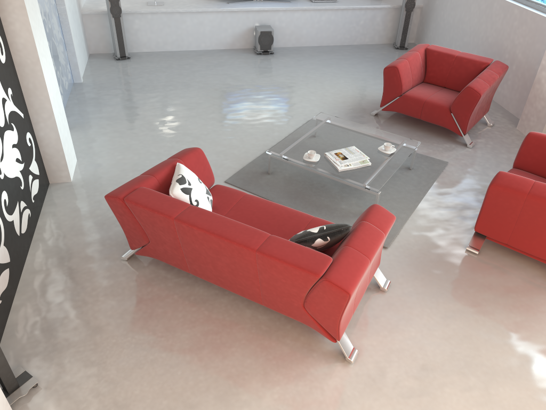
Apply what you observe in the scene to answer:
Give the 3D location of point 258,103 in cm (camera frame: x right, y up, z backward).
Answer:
(-19, 132, -613)

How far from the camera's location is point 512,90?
6.07 metres

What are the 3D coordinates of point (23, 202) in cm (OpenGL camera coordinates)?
(-197, 2, -374)

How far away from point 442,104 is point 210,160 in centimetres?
268

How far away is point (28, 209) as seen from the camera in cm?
383

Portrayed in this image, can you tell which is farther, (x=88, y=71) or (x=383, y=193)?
(x=88, y=71)

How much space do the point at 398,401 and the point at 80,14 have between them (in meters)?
6.78

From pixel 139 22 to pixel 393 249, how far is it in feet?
18.2

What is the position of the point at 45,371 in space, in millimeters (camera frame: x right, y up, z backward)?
(-1393, -1015, -2890)

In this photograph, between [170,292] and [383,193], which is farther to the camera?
[383,193]

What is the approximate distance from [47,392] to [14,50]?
264cm

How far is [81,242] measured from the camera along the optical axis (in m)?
3.85

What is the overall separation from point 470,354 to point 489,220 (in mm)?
1190

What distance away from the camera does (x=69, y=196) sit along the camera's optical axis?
14.3 ft

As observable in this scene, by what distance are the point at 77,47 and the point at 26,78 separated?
9.51 feet

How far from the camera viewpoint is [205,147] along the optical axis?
17.0 ft

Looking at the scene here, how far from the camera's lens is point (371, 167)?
172 inches

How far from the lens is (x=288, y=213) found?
3590 mm

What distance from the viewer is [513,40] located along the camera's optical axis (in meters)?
5.98

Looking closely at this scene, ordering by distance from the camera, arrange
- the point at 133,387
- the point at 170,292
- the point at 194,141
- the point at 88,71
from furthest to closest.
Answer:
the point at 88,71, the point at 194,141, the point at 170,292, the point at 133,387

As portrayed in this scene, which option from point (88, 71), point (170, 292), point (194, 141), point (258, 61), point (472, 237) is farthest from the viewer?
point (258, 61)

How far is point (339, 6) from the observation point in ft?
25.3

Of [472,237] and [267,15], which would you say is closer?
[472,237]
